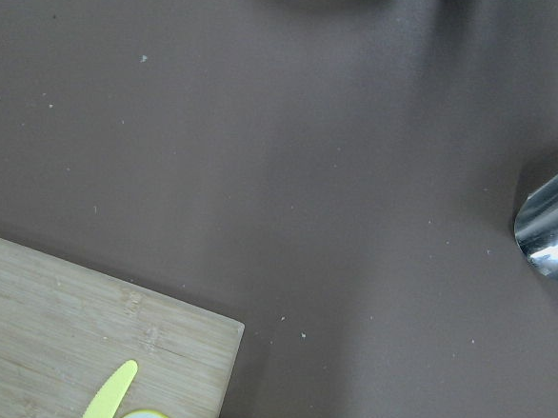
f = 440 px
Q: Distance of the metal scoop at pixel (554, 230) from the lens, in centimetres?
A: Roughly 28.4 centimetres from the viewpoint.
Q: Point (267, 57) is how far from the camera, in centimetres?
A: Roughly 33.7 centimetres from the viewpoint.
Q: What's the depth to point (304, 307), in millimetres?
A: 326 millimetres.
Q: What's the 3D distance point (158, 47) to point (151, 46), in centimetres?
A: Roughly 0.6 centimetres.
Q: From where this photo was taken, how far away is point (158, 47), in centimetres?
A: It's 35.4 centimetres away.
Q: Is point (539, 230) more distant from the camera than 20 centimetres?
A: Yes
